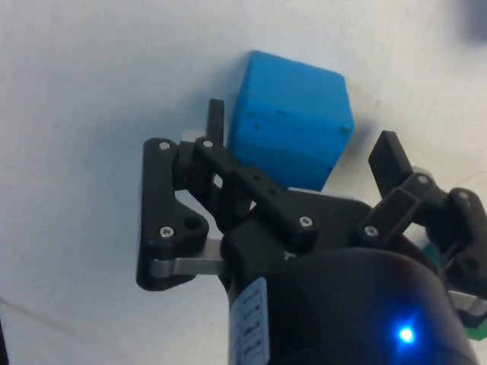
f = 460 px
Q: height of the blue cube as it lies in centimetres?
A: 5.1
